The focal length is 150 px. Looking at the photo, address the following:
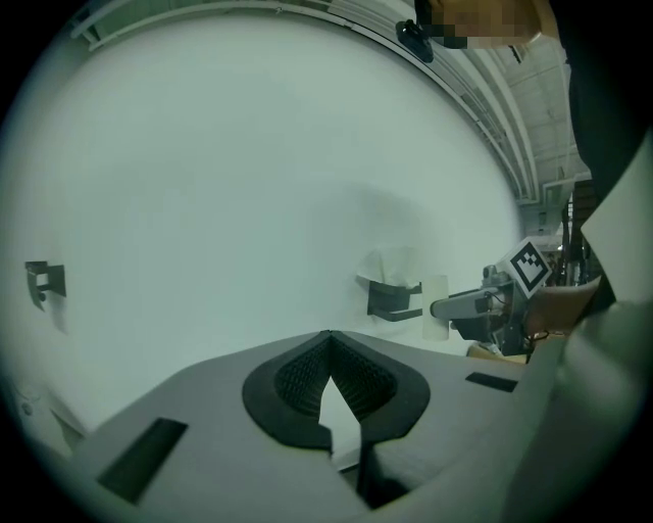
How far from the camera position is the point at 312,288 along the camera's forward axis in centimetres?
36.1

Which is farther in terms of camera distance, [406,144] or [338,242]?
[406,144]

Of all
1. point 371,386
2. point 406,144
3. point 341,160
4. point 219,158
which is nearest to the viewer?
point 371,386

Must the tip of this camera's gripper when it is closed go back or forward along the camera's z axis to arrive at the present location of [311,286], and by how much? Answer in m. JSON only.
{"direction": "forward", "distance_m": 0.250}

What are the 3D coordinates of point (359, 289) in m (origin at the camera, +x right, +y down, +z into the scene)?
(0.088, 0.077, 0.405)

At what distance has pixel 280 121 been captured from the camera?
1.061ft

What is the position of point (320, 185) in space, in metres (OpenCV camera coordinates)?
(-0.015, -0.190, 0.364)

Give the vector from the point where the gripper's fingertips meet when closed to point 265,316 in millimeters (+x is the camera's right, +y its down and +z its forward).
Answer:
(-146, 71, 214)

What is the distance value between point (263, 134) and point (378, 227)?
39.8 centimetres

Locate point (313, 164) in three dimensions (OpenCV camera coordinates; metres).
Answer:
(-0.033, -0.247, 0.357)

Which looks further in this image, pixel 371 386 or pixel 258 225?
pixel 258 225

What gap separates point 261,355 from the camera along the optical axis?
0.228ft

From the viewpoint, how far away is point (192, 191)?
0.261 m

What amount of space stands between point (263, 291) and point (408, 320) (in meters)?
0.468

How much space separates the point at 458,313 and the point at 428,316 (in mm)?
48

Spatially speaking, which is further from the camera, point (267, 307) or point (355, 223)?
point (355, 223)

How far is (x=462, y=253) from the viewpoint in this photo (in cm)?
61.1

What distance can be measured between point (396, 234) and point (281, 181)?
0.358 metres

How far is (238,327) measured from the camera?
0.303m

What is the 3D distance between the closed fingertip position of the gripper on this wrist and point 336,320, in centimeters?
29.2

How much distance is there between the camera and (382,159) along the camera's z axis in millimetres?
434

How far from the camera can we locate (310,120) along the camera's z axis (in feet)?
1.157

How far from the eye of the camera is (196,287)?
271 millimetres

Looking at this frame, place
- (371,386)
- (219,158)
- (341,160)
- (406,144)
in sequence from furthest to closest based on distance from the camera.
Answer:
(406,144) > (341,160) > (219,158) > (371,386)

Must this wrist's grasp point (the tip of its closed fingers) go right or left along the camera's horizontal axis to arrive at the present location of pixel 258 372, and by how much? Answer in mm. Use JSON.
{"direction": "left", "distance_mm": 38}

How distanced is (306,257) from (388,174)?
0.377m
